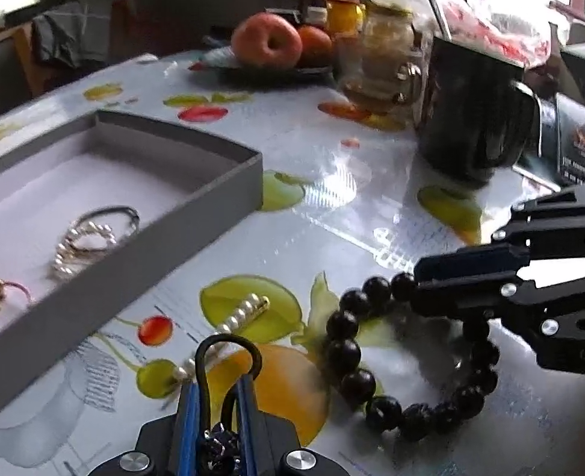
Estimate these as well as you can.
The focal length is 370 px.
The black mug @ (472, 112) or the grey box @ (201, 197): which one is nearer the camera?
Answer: the grey box
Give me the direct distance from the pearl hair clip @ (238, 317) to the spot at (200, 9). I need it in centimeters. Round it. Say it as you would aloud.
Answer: one hundred thirty-three centimetres
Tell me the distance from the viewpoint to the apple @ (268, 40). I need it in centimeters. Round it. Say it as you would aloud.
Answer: forty-three centimetres
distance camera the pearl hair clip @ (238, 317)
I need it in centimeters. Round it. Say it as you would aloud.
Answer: sixteen centimetres
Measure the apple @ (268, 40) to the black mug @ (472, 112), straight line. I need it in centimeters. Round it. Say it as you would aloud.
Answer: twenty-eight centimetres
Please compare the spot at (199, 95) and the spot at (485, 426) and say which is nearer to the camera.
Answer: the spot at (485, 426)
